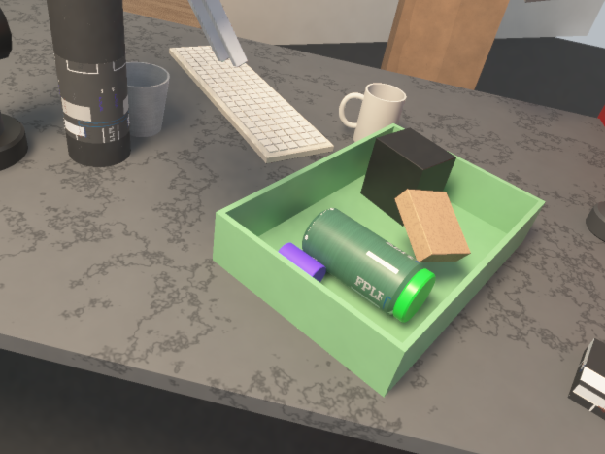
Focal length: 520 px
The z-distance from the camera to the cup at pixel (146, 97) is 30 inches.
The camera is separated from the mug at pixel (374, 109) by 34 inches.
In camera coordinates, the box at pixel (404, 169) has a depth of 28 inches.
